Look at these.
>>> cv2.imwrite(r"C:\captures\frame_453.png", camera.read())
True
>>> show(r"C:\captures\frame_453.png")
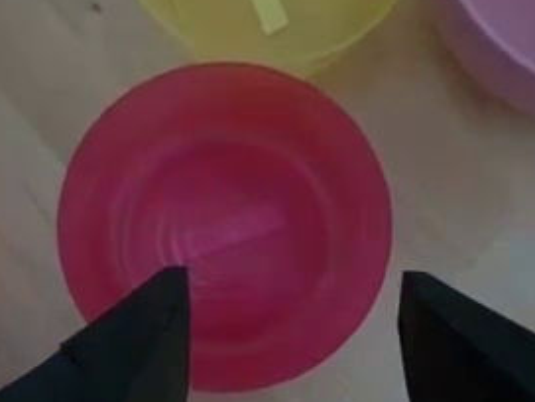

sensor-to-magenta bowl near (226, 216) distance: 0.270 m
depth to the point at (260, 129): 0.266 m
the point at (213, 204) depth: 0.271 m
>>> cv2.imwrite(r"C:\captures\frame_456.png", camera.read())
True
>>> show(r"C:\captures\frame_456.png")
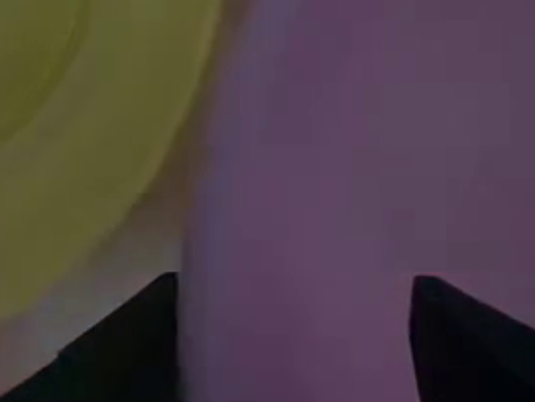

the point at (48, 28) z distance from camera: 0.114 m
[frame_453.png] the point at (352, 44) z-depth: 0.293 m
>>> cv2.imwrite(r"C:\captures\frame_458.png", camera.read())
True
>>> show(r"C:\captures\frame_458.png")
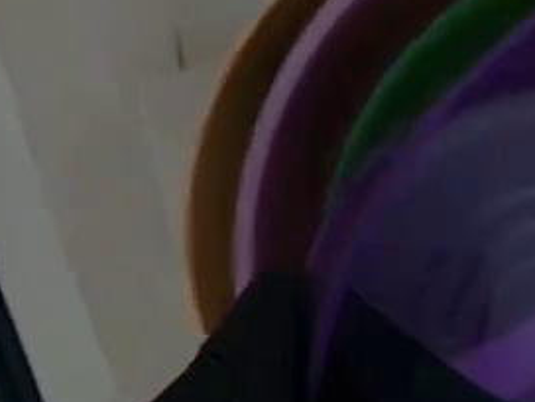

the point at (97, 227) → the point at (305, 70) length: 0.138 m
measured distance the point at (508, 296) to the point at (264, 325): 0.068 m
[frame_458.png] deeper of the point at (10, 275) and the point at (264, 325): the point at (10, 275)
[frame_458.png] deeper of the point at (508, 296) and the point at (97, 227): the point at (97, 227)
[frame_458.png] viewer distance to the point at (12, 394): 0.257 m
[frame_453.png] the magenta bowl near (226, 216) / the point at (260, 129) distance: 0.039 m
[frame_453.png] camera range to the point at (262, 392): 0.258 m
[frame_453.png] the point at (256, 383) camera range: 0.221 m
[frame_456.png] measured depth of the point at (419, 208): 0.135 m
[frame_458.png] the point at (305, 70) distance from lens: 0.124 m
